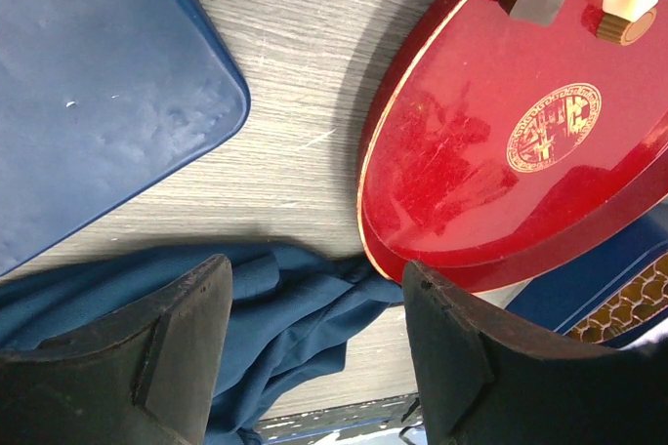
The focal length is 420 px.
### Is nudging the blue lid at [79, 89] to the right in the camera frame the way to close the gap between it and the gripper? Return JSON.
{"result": "yes"}

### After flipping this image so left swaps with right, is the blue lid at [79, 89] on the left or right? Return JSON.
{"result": "right"}

